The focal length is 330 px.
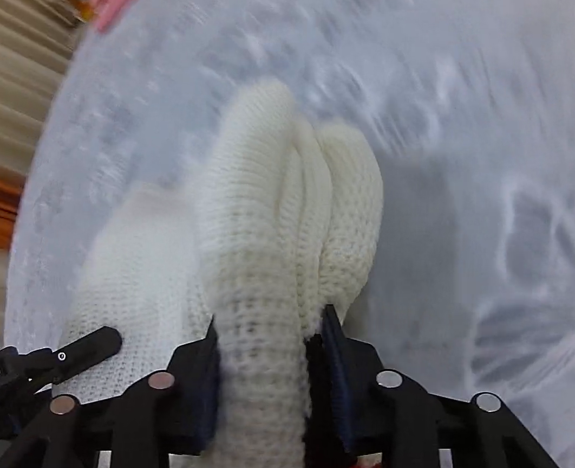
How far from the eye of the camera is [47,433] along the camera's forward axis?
0.05 meters

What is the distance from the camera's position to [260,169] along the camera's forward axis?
0.13m

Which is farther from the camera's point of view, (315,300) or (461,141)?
(461,141)

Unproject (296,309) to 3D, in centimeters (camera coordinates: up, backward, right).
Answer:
(-2.5, -11.1, 0.3)

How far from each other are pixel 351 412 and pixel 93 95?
2.605ft

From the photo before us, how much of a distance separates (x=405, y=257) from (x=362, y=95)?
12.3cm

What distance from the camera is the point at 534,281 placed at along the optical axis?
0.449ft

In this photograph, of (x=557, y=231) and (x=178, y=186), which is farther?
(x=178, y=186)

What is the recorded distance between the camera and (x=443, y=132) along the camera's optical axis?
186 mm

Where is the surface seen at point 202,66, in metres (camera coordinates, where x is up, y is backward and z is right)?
(0.203, -0.364, -0.102)

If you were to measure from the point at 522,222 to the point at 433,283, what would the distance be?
61 millimetres

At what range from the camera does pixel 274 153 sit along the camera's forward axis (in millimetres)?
134

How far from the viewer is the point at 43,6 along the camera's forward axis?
142.3 cm

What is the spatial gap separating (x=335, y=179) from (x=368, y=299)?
2.91 inches

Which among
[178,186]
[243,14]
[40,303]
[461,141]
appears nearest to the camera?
[461,141]

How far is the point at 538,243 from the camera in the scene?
5.51 inches

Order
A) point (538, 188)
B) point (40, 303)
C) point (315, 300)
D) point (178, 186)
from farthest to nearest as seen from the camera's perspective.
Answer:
point (40, 303)
point (178, 186)
point (538, 188)
point (315, 300)

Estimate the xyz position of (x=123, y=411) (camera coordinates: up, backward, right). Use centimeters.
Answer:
(-4.0, -6.2, -3.7)

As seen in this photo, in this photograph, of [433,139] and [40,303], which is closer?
[433,139]

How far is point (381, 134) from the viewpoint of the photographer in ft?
0.69

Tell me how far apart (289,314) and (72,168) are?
0.62 m

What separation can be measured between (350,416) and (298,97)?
24.5 cm

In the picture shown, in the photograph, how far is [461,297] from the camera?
157 millimetres
